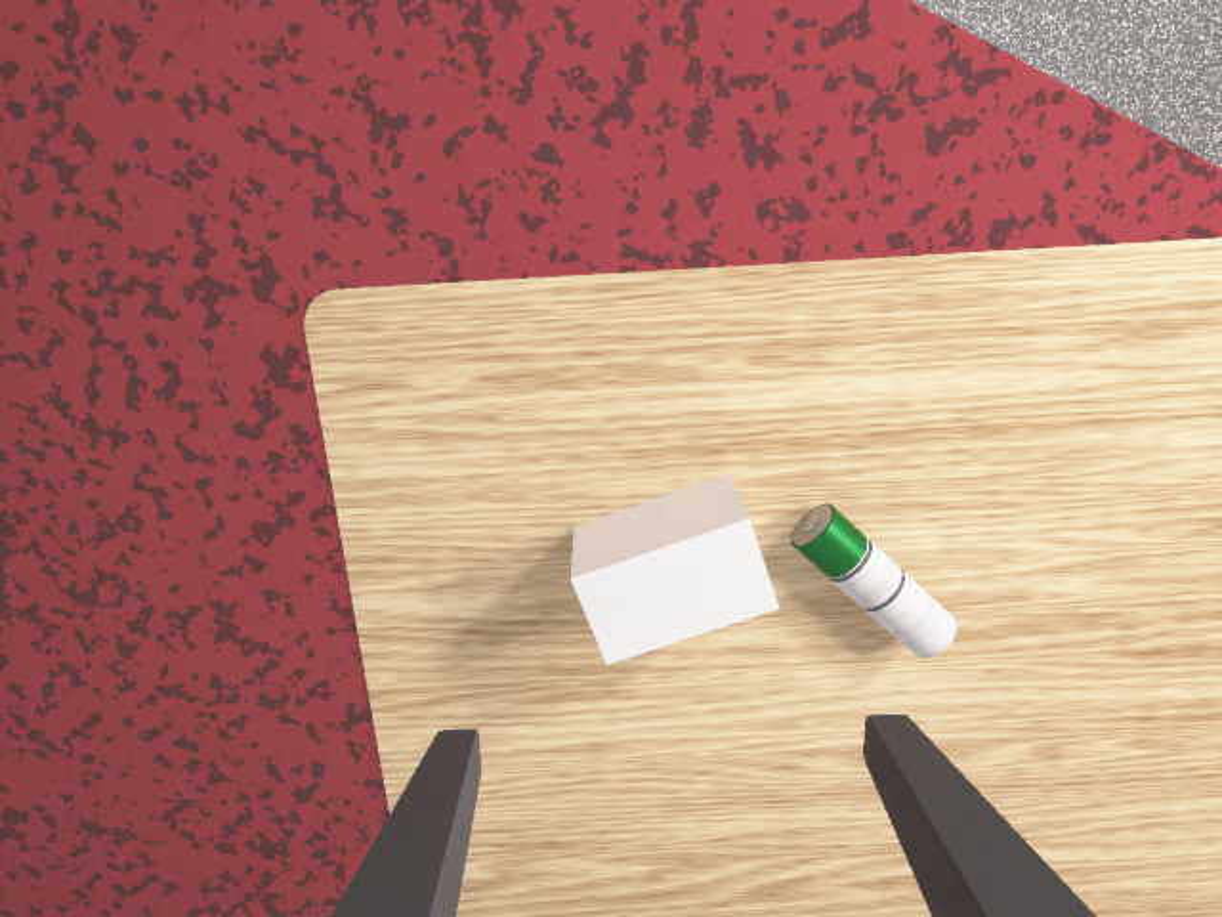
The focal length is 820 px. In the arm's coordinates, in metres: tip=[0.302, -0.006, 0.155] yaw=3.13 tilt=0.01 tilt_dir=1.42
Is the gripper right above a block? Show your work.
Block: pixel (669, 570)
Spot straight below the gripper: (630, 434)
Gap right in the picture ≈ 0.010 m
Gap up in the picture ≈ -0.034 m
Picture right, in the arm's axes = (cos(yaw), sin(yaw)) = (cos(3.13), sin(3.13)) = (-1.000, 0.012)
Picture up, in the arm's axes = (-sin(yaw), cos(yaw)) = (-0.012, -1.000)
Move = gap right × picture right + gap up × picture up = 0.010 × (-1.000, 0.012) + (-0.034) × (-0.012, -1.000) = (-0.010, 0.034) m
New position = tip + move = (0.302, -0.006) + (-0.010, 0.034) = (0.292, 0.028) m
Distance to move = √((-0.010)² + 0.034²) = 0.035 m
Lined up (within 0.02 m)? 0.035 ≥ 0.02, so no
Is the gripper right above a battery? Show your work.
Battery: pixel (873, 581)
Spot straight below the gripper: (630, 434)
Gap right in the picture ≈ 0.087 m
Gap up in the picture ≈ -0.053 m
Picture right, in the arm's axes = (cos(yaw), sin(yaw)) = (cos(3.13), sin(3.13)) = (-1.000, 0.012)
Picture up, in the arm's axes = (-sin(yaw), cos(yaw)) = (-0.012, -1.000)
Move = gap right × picture right + gap up × picture up = 0.087 × (-1.000, 0.012) + (-0.053) × (-0.012, -1.000) = (-0.086, 0.054) m
New position = tip + move = (0.302, -0.006) + (-0.086, 0.054) = (0.216, 0.048) m
Distance to move = √((-0.086)² + 0.054²) = 0.102 m
Lined up (within 0.02 m)? 0.102 ≥ 0.02, so no
